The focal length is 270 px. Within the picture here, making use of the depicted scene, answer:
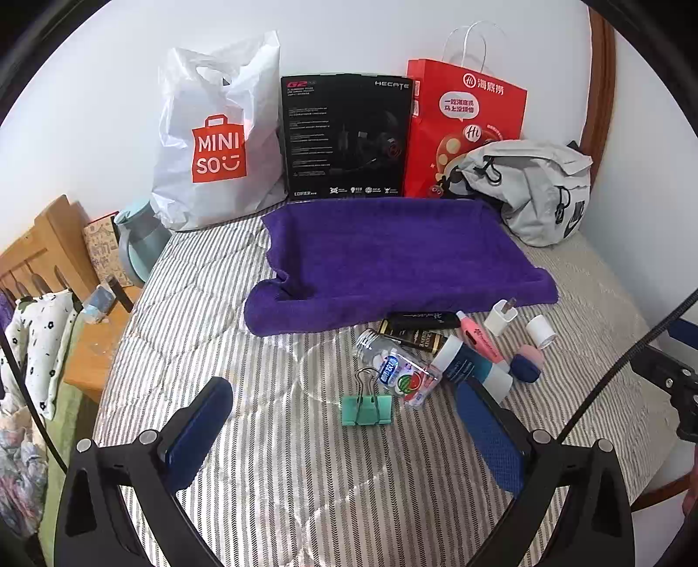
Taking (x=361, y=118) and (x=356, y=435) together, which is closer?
(x=356, y=435)

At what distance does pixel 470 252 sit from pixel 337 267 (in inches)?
7.71

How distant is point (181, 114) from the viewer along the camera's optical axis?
0.267 meters

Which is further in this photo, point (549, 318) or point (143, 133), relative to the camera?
point (143, 133)

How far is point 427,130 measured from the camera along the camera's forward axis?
0.356 meters

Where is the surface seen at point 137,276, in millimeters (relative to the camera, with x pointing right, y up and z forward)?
(-384, 48, 386)

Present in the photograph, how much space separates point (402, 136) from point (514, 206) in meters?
0.216

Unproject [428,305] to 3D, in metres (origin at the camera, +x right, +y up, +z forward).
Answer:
(0.085, -0.003, 0.264)

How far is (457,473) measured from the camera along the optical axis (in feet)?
0.562

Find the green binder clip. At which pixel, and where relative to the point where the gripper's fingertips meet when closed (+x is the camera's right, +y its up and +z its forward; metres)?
(367, 408), offset (0.018, -0.051, 0.073)

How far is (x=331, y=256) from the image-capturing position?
34.3 centimetres

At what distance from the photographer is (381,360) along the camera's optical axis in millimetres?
218

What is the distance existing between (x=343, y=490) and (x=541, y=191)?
0.467m

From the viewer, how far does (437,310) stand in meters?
0.270

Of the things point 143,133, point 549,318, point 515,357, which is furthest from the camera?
point 143,133

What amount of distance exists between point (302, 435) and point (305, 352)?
8.3 cm

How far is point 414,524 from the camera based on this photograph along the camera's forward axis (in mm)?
146

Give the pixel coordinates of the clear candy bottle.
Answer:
(395,371)

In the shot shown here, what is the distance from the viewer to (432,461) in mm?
180
